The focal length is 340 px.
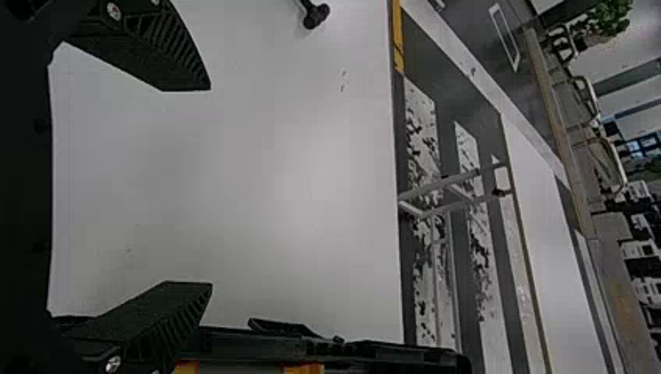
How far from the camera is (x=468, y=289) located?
2.228 meters

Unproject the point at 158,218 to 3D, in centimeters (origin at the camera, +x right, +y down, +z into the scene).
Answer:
(-16.6, 3.1, 31.5)

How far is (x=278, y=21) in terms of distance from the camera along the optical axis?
524 mm

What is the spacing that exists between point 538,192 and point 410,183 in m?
0.863

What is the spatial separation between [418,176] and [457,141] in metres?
0.877

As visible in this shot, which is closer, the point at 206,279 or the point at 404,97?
the point at 206,279

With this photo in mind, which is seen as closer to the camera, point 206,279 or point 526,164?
point 206,279

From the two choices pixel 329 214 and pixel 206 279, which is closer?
pixel 206 279

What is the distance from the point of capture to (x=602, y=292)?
5.047 metres

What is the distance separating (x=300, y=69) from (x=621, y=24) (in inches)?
353.07

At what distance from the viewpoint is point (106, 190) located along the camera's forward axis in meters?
0.292

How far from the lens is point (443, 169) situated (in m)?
2.493

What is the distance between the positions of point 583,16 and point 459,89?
616.8cm

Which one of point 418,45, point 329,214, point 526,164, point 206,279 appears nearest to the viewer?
point 206,279

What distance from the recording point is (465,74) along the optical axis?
3.577 meters

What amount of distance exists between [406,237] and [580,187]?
16.822 ft

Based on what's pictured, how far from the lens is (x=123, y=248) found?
0.288 m

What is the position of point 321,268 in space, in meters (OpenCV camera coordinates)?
(-0.018, 0.107, 0.435)

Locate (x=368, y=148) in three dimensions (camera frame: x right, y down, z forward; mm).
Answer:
(57, -64, 590)

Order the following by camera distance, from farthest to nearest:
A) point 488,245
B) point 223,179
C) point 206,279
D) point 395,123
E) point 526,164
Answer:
1. point 488,245
2. point 395,123
3. point 526,164
4. point 223,179
5. point 206,279

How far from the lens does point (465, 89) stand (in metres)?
3.391

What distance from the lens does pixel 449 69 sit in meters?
3.239

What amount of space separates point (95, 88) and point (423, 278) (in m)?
1.852
